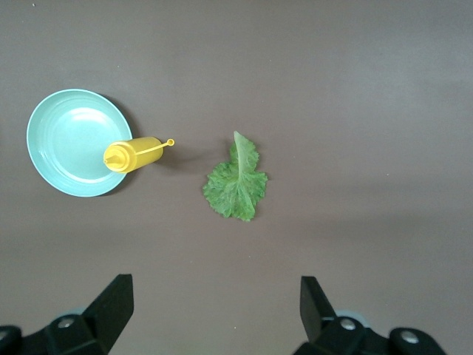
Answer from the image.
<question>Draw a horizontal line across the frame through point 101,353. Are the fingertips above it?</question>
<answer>Yes.</answer>
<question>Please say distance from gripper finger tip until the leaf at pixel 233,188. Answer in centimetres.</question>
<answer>roughly 38.7 cm</answer>
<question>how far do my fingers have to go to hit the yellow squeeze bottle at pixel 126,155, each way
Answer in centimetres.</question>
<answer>To get to the yellow squeeze bottle at pixel 126,155: 14.4 cm left, 6.4 cm up and 24.7 cm forward.</answer>
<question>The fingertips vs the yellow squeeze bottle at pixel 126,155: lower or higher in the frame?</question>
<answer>The fingertips are lower in the frame.</answer>
